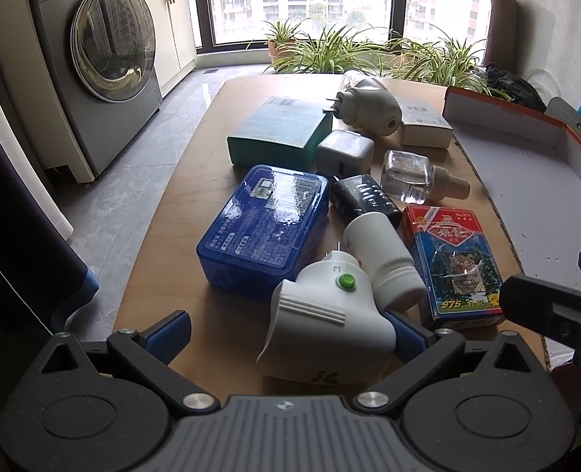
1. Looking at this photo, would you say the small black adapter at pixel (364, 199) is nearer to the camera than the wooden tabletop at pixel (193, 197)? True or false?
True.
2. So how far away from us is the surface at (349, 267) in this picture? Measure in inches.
Close to 5.5 inches.
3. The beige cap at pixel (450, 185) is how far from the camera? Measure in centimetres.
The beige cap at pixel (450, 185) sits about 20.8 centimetres away.
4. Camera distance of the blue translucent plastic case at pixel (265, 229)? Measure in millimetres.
The depth is 168 millimetres.
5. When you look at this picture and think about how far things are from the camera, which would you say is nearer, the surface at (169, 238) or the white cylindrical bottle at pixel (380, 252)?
The white cylindrical bottle at pixel (380, 252), it seems.
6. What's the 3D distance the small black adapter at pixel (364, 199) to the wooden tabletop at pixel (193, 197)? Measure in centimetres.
Looks like 13.9 centimetres.
